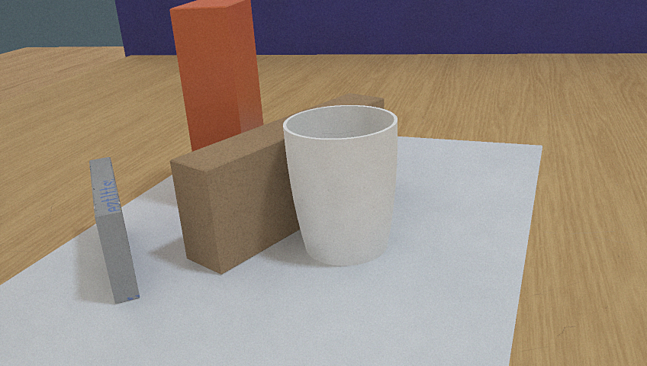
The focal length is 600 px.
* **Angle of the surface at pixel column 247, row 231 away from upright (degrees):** 0°
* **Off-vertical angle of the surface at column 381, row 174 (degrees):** 3°
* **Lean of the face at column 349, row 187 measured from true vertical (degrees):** 3°
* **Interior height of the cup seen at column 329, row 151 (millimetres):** 79 mm
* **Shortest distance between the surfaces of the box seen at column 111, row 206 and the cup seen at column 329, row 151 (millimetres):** 98 mm
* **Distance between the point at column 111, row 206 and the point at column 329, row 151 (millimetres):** 125 mm
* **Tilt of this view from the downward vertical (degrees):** 67°
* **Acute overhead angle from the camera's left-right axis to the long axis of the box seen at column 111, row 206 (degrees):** 68°
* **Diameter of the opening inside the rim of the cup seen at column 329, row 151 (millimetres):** 65 mm
